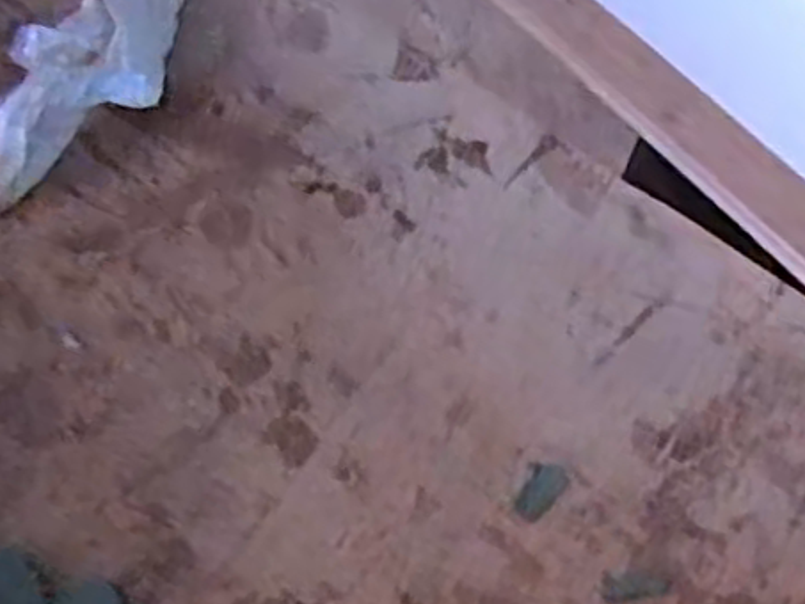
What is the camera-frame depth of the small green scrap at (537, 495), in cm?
40.5
